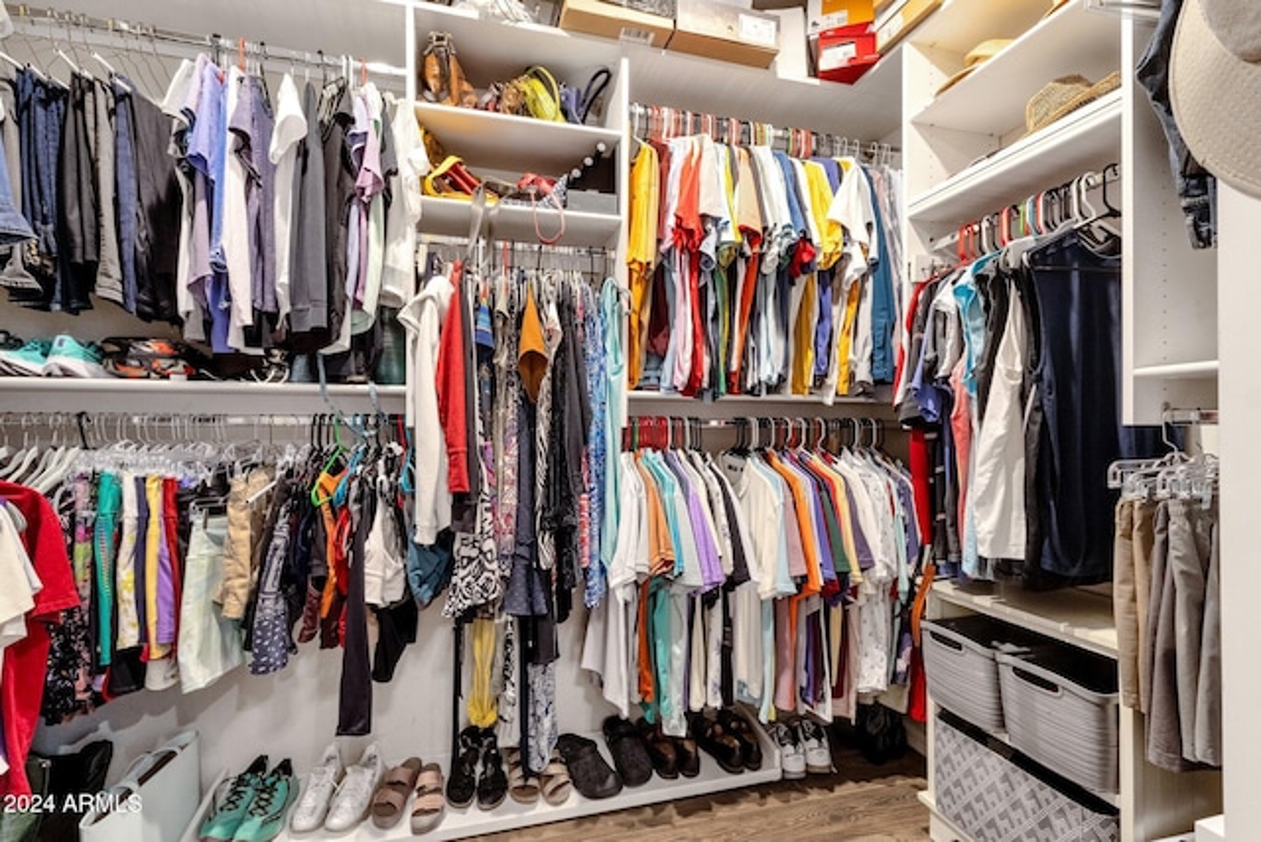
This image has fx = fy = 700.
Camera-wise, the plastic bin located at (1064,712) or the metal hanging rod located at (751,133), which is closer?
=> the plastic bin
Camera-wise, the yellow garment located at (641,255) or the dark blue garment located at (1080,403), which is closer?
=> the dark blue garment
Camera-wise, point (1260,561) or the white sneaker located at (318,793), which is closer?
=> point (1260,561)
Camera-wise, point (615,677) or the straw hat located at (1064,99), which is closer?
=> the straw hat located at (1064,99)
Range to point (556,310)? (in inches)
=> 71.1 inches
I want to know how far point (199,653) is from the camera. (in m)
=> 1.662 meters
